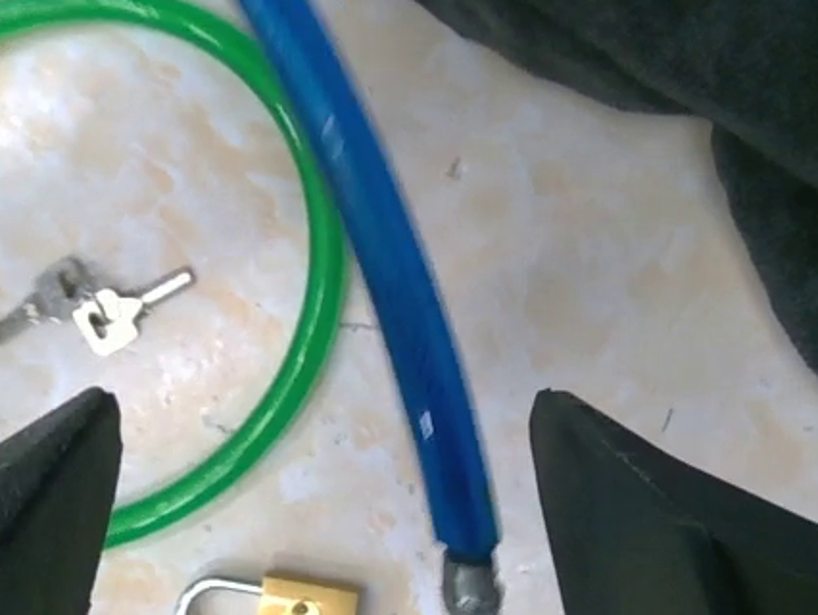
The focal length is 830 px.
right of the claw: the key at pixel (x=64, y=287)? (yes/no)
no

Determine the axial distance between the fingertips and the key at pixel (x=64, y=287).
10.2 cm

